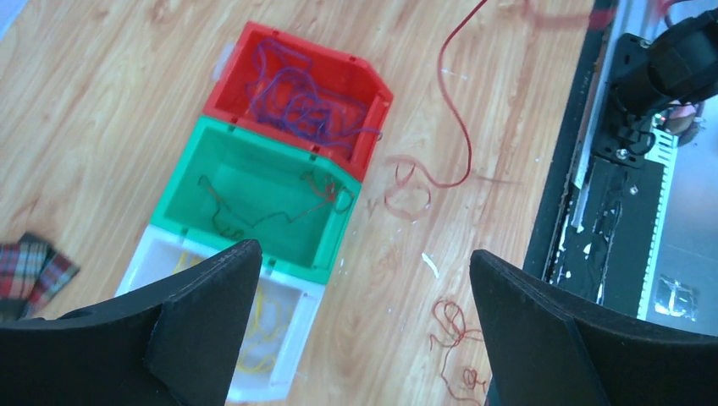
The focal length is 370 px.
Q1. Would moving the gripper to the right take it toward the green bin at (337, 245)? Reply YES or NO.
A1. NO

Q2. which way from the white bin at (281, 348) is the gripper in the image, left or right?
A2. right

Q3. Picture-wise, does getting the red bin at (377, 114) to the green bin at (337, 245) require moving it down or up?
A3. down

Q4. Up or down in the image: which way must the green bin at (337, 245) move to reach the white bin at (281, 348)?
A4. down

